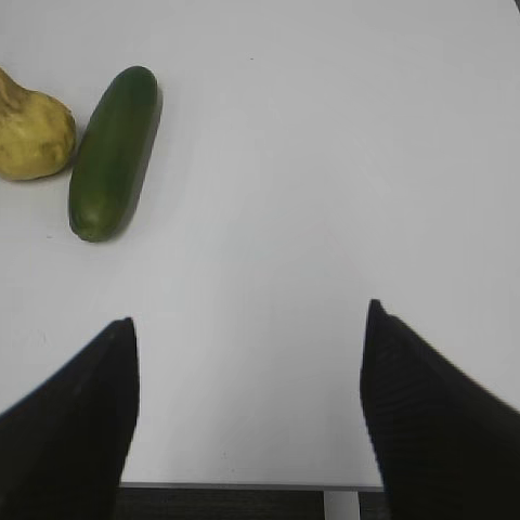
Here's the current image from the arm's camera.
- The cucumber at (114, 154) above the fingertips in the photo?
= yes
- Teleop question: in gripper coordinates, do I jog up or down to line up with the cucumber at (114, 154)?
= down
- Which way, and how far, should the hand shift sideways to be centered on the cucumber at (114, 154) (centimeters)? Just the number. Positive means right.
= -9.7
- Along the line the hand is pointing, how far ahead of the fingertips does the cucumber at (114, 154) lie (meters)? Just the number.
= 0.292
